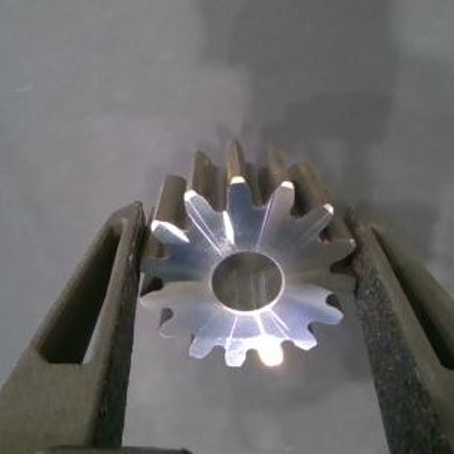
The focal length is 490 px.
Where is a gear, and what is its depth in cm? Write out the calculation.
Pixel: (243, 273)
Edge pixels: (155, 237), (350, 277)
Apparent size = sqrt((350 - 155)^2 + (277 - 237)^2) = 199 px
Actual size: about 4.5 cm
Distance = focal length * actual size / apparent size = 490 * 4.5 / 199 = 11.1 cm
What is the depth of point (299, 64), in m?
0.165
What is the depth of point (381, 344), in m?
0.095
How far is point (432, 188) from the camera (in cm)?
17.7
